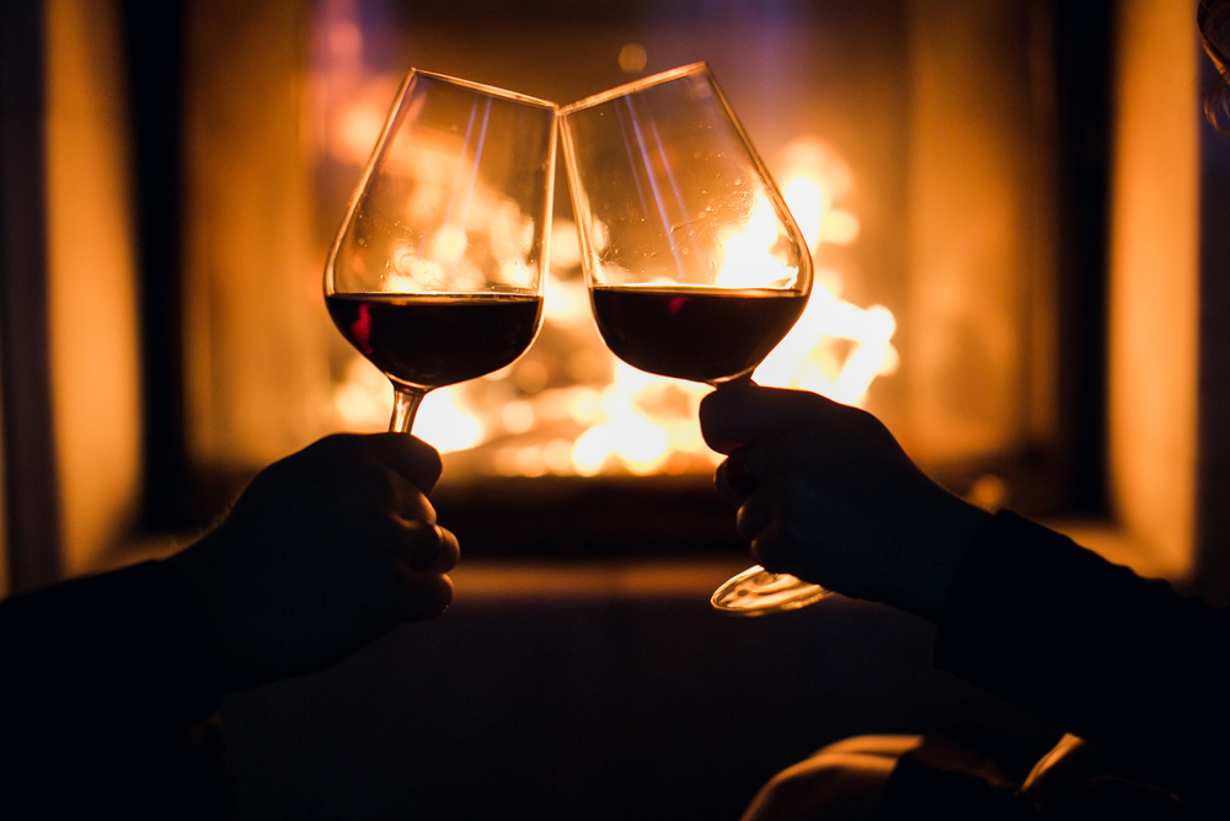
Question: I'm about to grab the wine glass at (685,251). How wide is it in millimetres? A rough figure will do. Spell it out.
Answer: Eighty-seven millimetres.

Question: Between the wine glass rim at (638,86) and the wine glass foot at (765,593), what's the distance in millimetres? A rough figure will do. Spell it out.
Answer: Two hundred nineteen millimetres.

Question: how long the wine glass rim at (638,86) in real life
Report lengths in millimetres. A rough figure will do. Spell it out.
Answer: Sixty-four millimetres.

